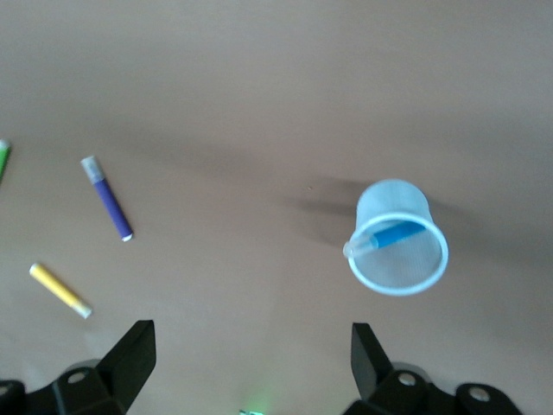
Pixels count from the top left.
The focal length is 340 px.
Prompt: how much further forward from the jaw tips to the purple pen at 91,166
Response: around 31.3 centimeters

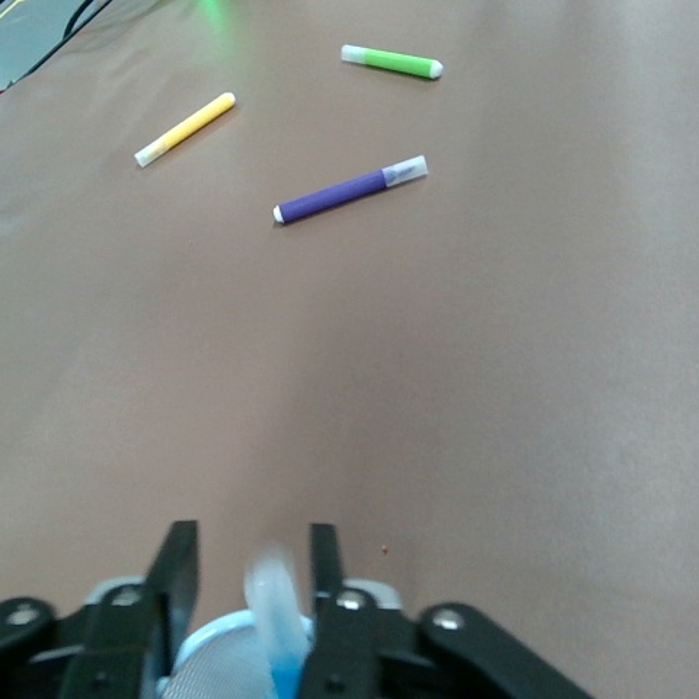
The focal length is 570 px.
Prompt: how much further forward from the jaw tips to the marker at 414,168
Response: around 31.6 centimeters

